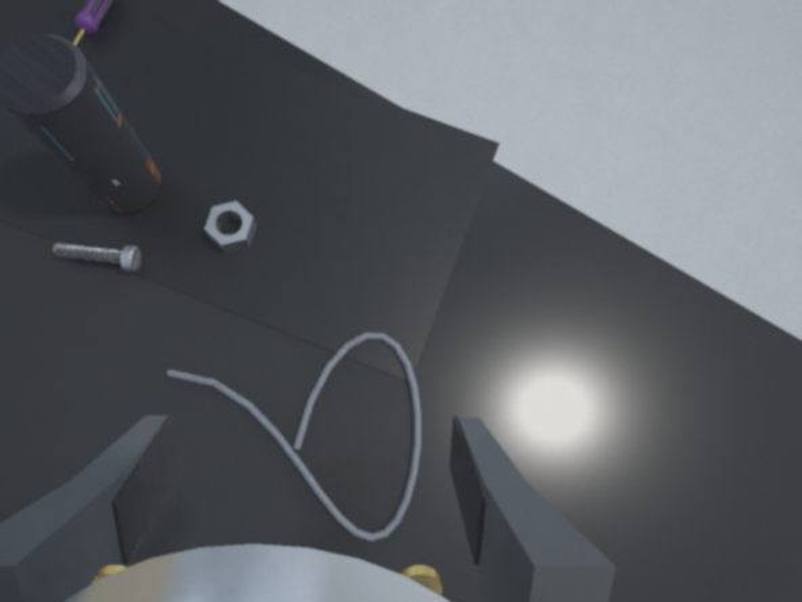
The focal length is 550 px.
| the nut distance along gripper axis | 13 inches |
| point 510,335 fingertip range | 13 inches |
| fingertips to the bolt along approach axis | 12 inches |
| gripper lateral delta to the bolt | Left: 7 inches |
| point 374,117 offset from the gripper tips along pointing direction | 15 inches |
| point 442,524 from gripper fingertips | 11 inches |
| sideways move to the nut | Left: 4 inches |
